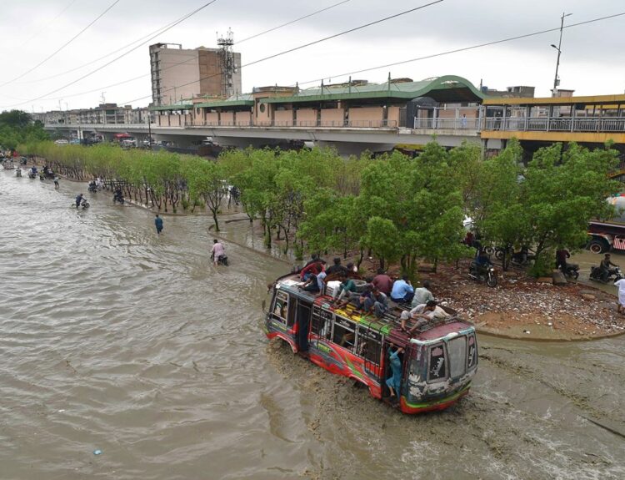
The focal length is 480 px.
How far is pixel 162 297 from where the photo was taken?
18844 mm

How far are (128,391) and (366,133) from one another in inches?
1271

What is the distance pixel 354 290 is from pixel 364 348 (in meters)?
1.98

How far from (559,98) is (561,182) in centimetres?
1216

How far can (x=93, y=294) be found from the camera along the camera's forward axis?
1939 centimetres

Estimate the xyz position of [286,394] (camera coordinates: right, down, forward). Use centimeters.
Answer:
(-64, 374, 1155)

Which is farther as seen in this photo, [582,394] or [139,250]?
[139,250]

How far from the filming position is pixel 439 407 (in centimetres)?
977

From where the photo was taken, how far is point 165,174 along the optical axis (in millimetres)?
37375

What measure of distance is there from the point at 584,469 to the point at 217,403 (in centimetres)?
766

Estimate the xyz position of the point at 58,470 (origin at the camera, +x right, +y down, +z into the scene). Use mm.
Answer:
(-4915, 4455, 9227)

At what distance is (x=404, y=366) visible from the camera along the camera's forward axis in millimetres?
9320

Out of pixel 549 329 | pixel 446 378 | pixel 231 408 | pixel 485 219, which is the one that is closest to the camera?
pixel 446 378

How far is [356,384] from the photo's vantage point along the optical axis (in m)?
11.1

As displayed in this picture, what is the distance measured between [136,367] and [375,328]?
286 inches

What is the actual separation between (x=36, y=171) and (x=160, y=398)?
229ft

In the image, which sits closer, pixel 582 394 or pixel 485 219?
pixel 582 394

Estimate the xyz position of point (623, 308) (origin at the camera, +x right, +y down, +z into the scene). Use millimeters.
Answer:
(9964, 2188, 15250)

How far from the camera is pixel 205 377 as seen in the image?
12.6m

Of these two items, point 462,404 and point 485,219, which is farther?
point 485,219

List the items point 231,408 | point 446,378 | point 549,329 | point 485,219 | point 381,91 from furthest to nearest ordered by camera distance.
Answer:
1. point 381,91
2. point 485,219
3. point 549,329
4. point 231,408
5. point 446,378

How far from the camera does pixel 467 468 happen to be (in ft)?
28.5

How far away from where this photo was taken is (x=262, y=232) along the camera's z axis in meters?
30.4
